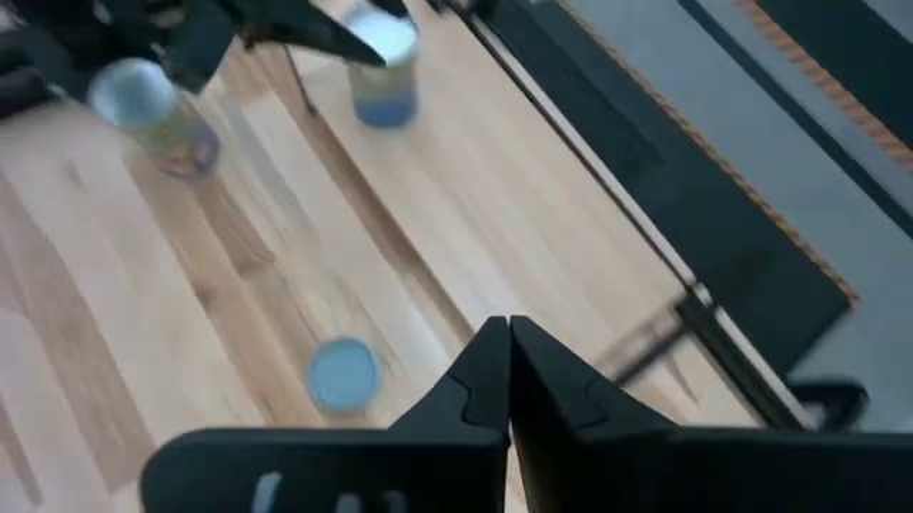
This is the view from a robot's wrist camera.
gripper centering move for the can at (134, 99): 30.0 centimetres to the left; 4.9 centimetres up
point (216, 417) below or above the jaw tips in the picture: below
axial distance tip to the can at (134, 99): 32.8 centimetres
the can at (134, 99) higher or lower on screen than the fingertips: higher
